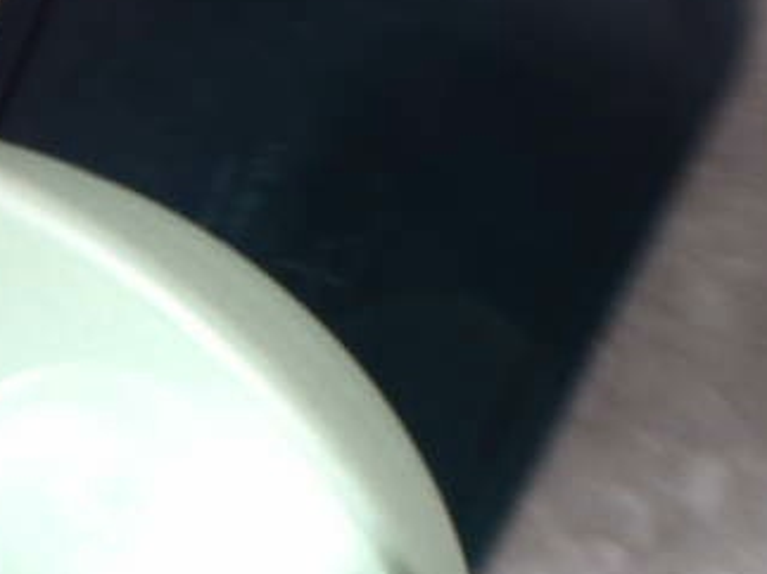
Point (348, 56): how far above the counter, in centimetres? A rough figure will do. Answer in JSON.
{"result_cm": 0}
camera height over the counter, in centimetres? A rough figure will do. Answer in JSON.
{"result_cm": 25}
